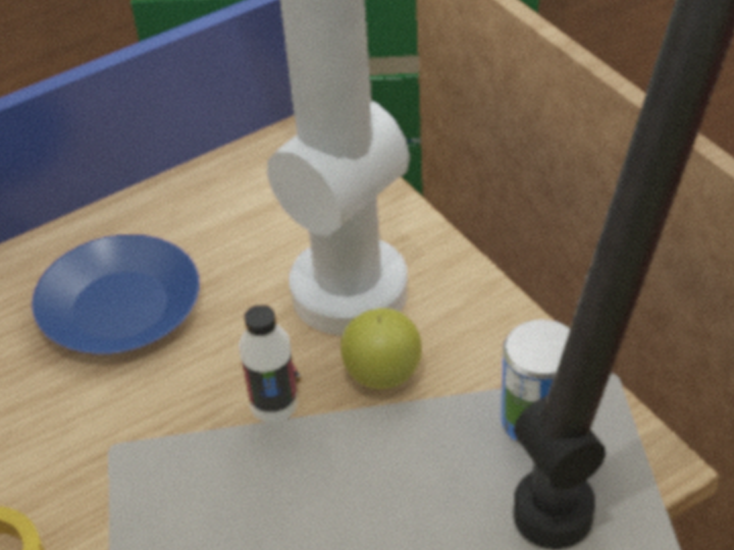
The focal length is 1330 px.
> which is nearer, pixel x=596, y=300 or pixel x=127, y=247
Pixel x=596, y=300.
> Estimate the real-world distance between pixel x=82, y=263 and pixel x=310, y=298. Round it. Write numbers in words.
Twenty-seven centimetres.
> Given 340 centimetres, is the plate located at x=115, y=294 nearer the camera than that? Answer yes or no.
Yes.
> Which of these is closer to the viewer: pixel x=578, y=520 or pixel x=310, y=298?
Pixel x=578, y=520.
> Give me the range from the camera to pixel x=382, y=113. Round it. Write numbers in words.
One hundred thirty-one centimetres.
